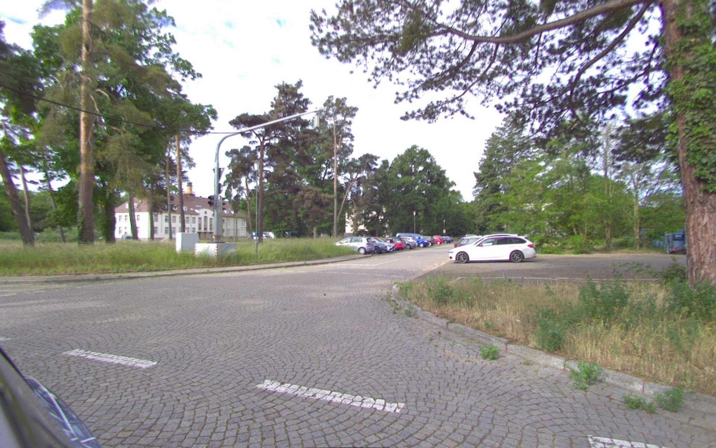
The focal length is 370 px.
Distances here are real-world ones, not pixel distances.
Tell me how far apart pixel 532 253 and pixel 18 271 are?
22864 millimetres

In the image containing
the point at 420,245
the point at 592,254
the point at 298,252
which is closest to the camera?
the point at 298,252

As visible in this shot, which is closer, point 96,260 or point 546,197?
point 96,260

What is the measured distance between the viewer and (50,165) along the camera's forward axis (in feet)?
82.8

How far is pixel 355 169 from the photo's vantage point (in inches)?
3138

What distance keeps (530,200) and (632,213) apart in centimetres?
696

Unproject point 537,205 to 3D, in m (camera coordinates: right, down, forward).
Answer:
(13.02, -1.20, 26.21)

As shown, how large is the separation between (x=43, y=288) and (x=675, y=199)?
32.6 m

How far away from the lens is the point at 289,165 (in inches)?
1347

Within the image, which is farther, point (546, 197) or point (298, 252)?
point (546, 197)

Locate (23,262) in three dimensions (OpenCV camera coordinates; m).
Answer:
(-12.89, 1.51, 14.59)

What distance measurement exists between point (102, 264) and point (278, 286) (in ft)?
30.1

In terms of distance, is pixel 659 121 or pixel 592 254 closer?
pixel 659 121

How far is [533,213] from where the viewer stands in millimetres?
29148

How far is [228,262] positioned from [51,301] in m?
9.41

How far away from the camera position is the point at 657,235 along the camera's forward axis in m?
25.5

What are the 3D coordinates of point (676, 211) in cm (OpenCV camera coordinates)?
(2146, -75, 2462)

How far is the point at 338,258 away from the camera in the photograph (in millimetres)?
25753

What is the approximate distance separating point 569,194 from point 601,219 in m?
5.24

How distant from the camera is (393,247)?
1396 inches

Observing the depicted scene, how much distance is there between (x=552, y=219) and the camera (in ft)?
86.8

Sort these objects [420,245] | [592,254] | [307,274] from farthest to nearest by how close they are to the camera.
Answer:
[420,245] → [592,254] → [307,274]

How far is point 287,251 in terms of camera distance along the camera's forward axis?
22.4 metres
